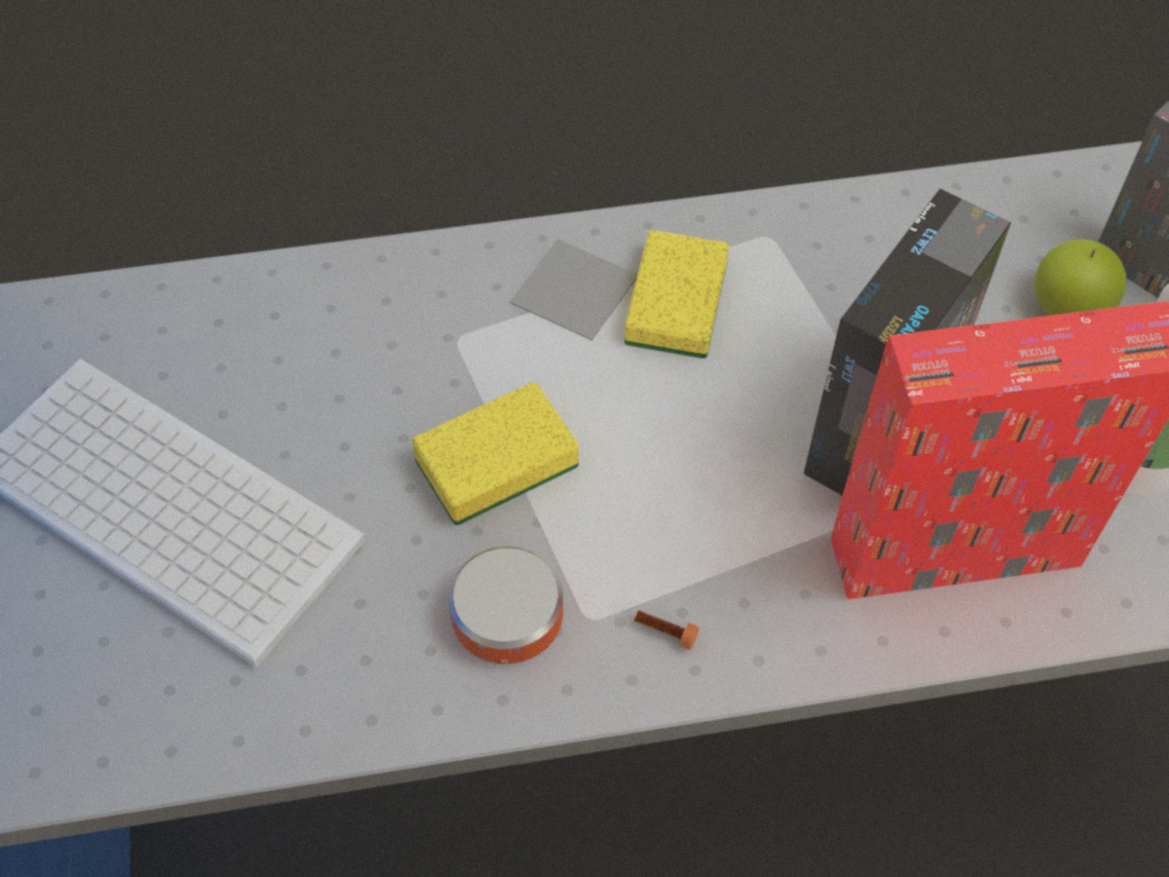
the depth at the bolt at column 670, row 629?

1129mm

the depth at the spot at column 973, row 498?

1051mm

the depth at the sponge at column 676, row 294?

1283mm

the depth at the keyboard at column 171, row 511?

1177mm

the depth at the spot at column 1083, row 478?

1052mm

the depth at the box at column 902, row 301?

1055mm

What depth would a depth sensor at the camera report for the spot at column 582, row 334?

1291mm

